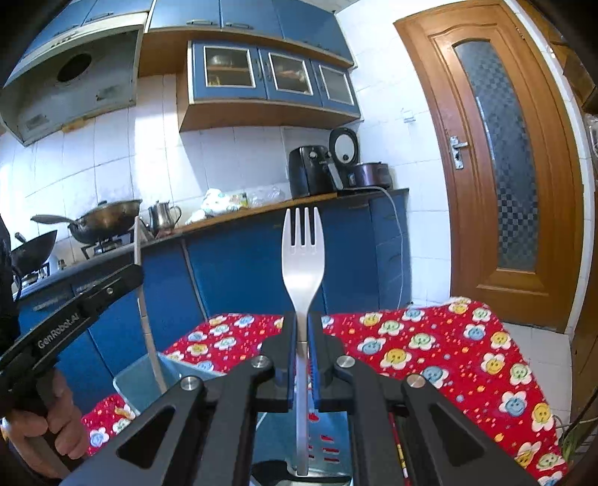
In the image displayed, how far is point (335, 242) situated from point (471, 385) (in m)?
0.800

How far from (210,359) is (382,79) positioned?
5.415 ft

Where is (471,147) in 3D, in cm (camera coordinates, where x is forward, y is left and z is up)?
(82.0, -88.1, 57.3)

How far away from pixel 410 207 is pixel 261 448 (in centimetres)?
143.5

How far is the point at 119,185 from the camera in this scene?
0.799m

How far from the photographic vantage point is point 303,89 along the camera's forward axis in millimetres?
1000

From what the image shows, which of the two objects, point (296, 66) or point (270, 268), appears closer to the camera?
point (270, 268)

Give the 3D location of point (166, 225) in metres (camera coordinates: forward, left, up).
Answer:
(0.886, 0.591, 0.154)

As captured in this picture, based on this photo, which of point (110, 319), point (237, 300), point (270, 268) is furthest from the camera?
point (270, 268)

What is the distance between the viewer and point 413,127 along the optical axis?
3.482 ft

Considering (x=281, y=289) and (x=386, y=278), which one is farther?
(x=386, y=278)

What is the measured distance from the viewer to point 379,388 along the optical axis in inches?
2.52

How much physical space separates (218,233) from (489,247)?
1280mm

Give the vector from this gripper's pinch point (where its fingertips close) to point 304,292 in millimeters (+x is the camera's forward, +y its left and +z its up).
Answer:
(-6, -1, 19)

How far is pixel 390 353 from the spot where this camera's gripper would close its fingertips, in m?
0.205

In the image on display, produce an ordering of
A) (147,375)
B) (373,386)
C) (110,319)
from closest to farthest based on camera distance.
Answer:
(373,386) → (147,375) → (110,319)

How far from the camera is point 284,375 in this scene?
0.074m

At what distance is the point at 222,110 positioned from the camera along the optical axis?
86.0 centimetres

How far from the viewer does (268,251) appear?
75.6 cm

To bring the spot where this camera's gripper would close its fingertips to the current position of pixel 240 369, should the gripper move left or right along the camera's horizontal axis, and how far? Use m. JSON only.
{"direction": "left", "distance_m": 0.022}

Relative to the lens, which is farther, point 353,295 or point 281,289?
point 353,295

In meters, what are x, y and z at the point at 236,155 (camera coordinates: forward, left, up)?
(1.146, 0.353, 0.578)

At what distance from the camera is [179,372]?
16.6 centimetres

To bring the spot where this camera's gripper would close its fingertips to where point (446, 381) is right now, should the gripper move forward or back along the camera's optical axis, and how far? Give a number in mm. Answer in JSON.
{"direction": "forward", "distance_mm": 62}

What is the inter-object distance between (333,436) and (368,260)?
1.023 m

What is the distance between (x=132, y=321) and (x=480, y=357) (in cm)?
76.8

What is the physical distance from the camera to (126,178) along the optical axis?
81.9 cm
